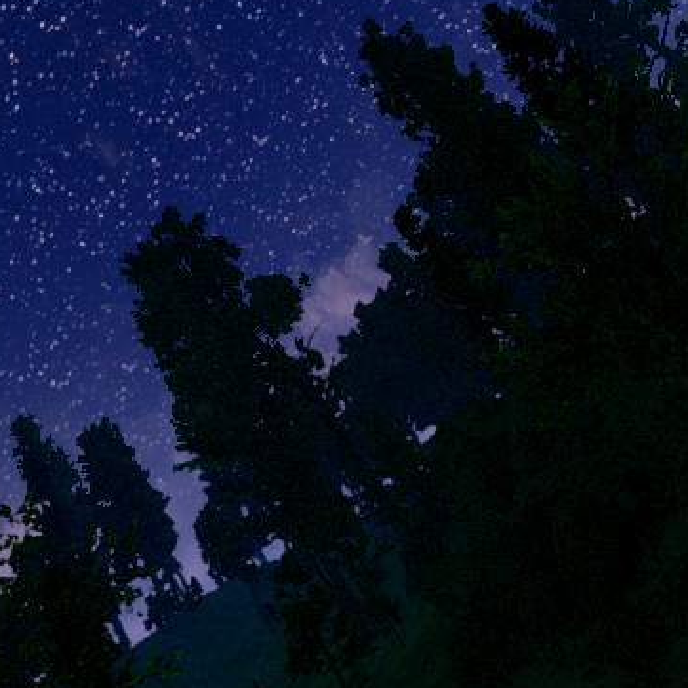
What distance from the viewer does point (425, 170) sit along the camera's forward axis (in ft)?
216

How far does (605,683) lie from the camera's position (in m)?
18.0

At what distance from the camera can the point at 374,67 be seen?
218 feet

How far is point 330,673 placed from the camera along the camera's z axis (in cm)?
7190

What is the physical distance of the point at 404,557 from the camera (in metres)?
72.2

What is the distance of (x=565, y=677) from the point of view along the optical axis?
21132 mm

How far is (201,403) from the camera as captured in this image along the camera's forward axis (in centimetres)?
7865
